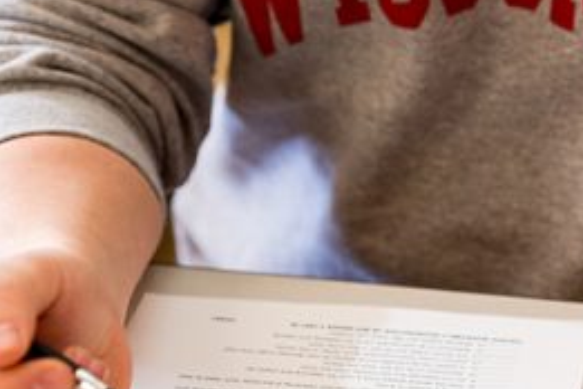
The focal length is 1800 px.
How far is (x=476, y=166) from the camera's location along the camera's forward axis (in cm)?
109

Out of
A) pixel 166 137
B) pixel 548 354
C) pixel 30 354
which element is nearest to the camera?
pixel 30 354

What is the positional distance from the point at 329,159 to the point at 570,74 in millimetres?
170

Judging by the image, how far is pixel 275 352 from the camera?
2.81 feet

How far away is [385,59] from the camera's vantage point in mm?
1056

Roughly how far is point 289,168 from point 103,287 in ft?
1.22

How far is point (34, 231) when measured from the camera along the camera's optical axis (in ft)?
2.70

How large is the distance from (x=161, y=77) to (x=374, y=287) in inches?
7.3

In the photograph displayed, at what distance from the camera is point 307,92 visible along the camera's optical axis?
1094mm

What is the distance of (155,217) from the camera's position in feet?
3.04

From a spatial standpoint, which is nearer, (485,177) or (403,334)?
(403,334)

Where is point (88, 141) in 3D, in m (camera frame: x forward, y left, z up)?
(0.91, 0.10, 0.03)

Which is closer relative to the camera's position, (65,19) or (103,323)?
(103,323)

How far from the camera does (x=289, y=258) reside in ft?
3.85

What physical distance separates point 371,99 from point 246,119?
0.11 m

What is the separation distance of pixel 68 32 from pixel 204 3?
0.11 meters

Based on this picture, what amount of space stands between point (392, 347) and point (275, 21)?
0.26 metres

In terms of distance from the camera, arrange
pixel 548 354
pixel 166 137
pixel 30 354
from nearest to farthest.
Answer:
pixel 30 354 → pixel 548 354 → pixel 166 137

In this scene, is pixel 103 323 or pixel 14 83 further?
pixel 14 83

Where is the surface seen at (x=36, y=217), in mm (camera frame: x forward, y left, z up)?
(835, 118, -11)

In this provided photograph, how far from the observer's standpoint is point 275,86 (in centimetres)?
110

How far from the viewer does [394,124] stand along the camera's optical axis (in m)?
1.08

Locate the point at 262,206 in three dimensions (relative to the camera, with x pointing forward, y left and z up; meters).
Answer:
(1.17, 0.02, -0.01)
